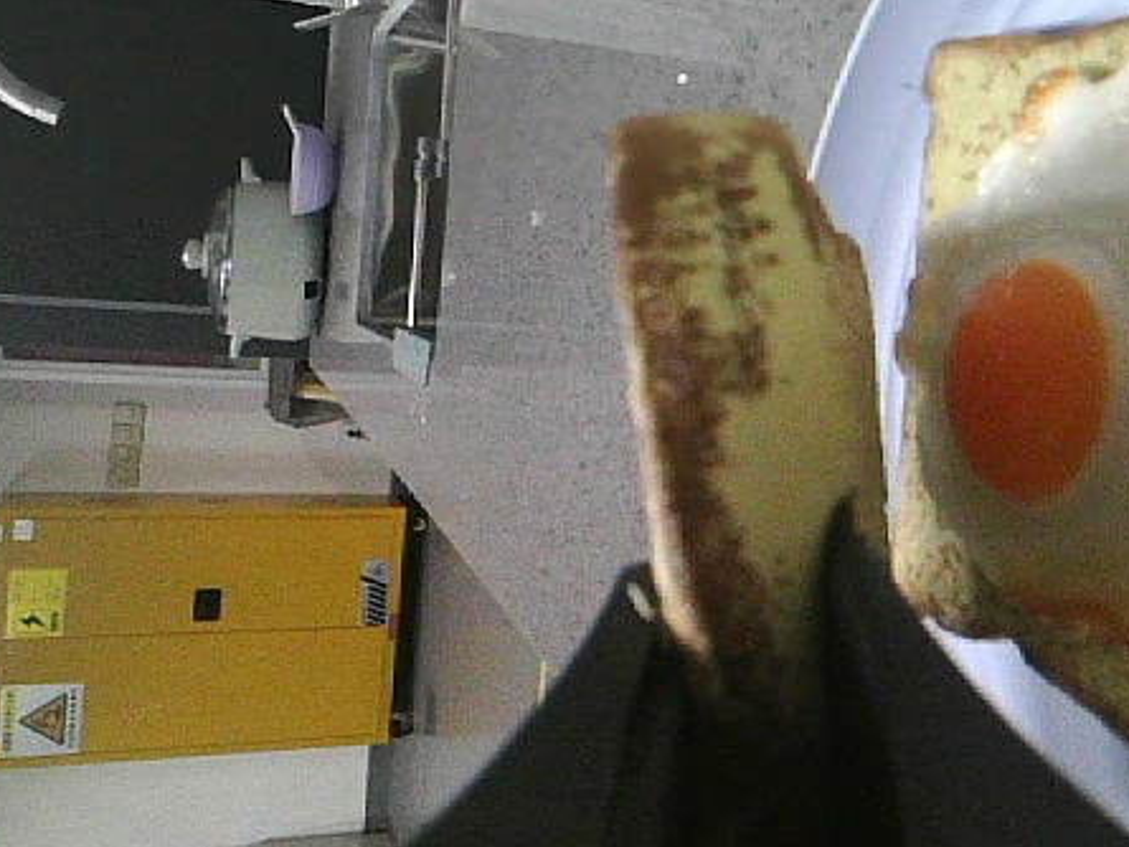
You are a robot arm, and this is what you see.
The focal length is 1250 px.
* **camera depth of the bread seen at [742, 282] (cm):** 10.3
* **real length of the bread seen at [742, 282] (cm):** 5.3
